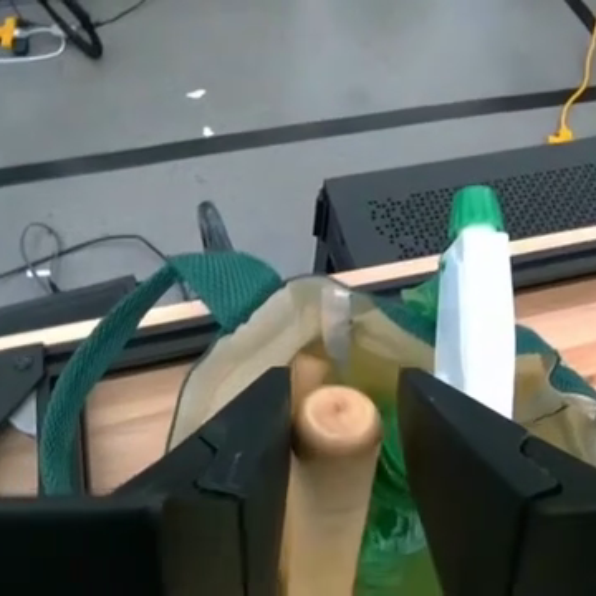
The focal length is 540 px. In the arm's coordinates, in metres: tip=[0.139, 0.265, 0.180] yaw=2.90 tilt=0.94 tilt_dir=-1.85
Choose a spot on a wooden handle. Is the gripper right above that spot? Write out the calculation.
Wooden handle: at (336, 424)
Where the gripper would land: (348, 396)
Error right in the image ≈ -0.004 m
Error up in the image ≈ -0.010 m
Image right, in the arm's axes = (cos(yaw), sin(yaw)) = (cos(2.90), sin(2.90)) = (-0.971, 0.239)
Image up, in the arm's axes = (-sin(yaw), cos(yaw)) = (-0.239, -0.971)
Move = error right * image right + error up * image up = -0.004 * (-0.971, 0.239) + (-0.010) * (-0.239, -0.971) = (0.006, 0.009) m
New position = tip + move = (0.139, 0.265) + (0.006, 0.009) = (0.145, 0.274) m
Distance to move = sqrt(0.006^2 + 0.009^2) = 0.011 m
Lined up (within 0.02 m)? 0.011 < 0.02, so yes
